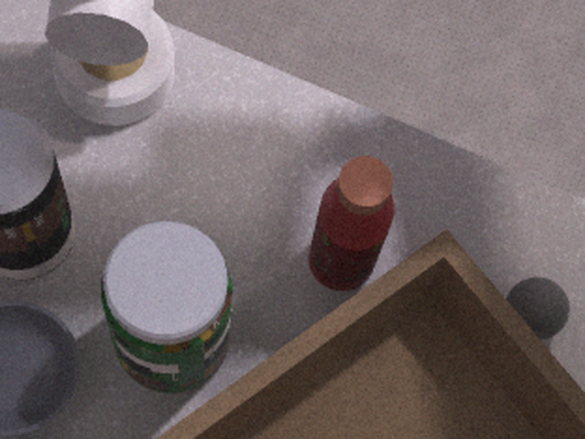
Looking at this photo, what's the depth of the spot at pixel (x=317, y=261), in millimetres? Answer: 769 millimeters.
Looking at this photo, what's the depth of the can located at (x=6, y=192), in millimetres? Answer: 672 millimeters.
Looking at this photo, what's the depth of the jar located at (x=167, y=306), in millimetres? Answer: 655 millimeters.
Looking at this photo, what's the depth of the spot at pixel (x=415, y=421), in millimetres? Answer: 762 millimeters.
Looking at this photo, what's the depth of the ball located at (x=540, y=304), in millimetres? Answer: 757 millimeters.
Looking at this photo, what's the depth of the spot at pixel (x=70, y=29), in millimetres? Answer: 720 millimeters.
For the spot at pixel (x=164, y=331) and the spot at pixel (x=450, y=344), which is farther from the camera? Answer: The spot at pixel (x=450, y=344).
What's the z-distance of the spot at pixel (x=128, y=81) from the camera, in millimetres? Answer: 799 millimeters.
